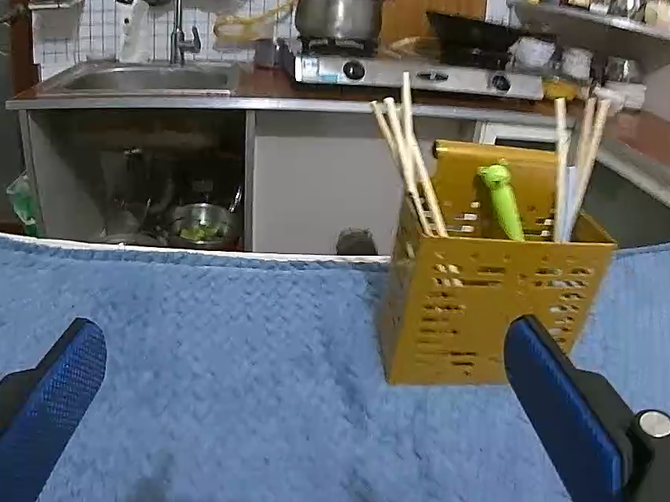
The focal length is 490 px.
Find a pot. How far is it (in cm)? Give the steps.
Pixel: (342, 9)
Edge pixels: (297, 6), (381, 10)
Size in pixels = sqrt((381 - 297)^2 + (10 - 6)^2) = 84 px
Actual size: about 23.1 cm
Depth = focal length * actual size / size in pixels = 490 * 23.1 / 84 = 134.8 cm
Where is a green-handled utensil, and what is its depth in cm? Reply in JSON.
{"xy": [501, 201], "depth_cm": 34.2}
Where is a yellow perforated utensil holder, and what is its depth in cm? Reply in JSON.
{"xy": [492, 308], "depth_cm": 31.1}
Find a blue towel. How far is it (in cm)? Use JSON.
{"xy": [224, 394], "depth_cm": 31.9}
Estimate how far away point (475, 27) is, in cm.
129.0
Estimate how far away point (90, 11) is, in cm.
151.1
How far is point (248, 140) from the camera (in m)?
1.179
